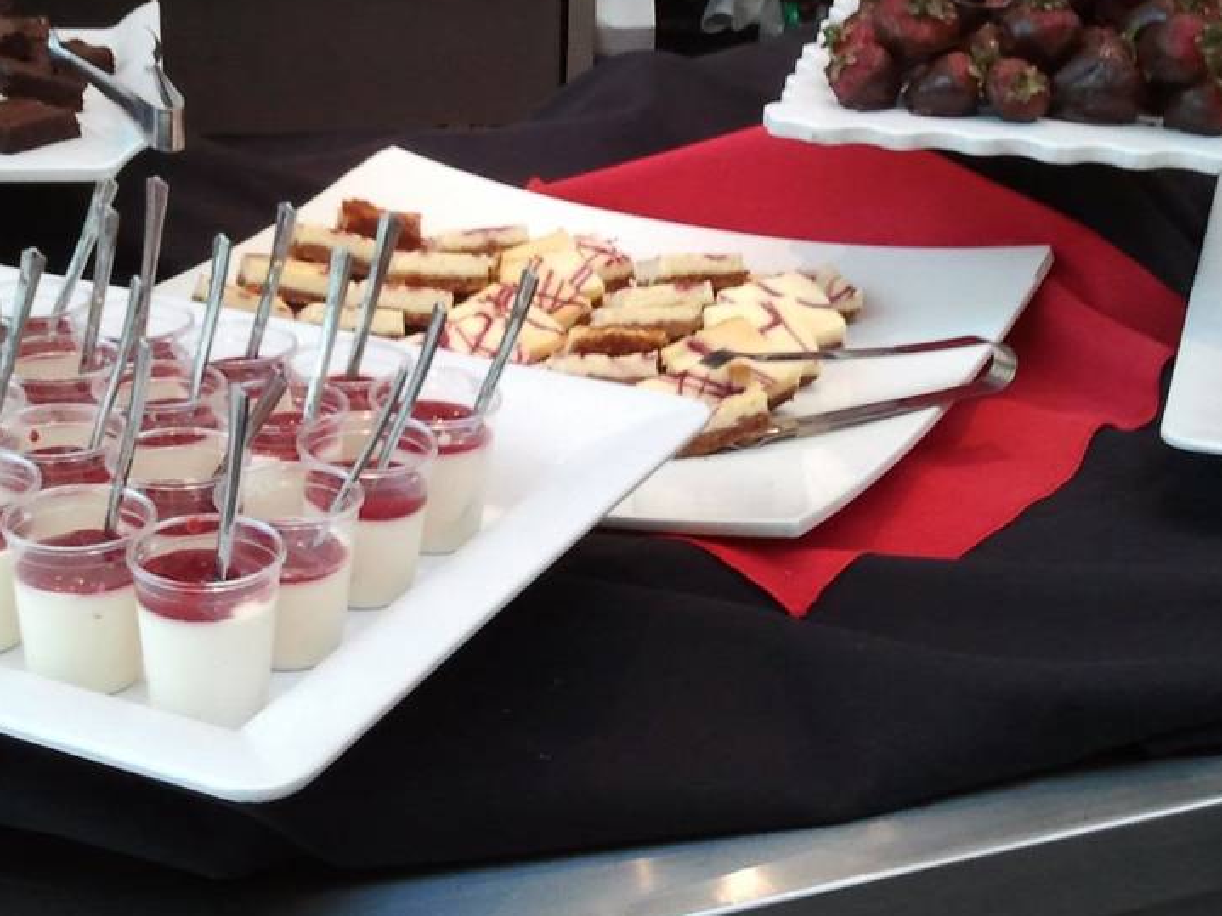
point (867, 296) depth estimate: 1258 millimeters.
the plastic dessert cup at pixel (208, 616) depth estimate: 829 millimeters.
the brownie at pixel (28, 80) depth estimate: 1296 millimeters.
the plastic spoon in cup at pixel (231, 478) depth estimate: 841 millimeters.
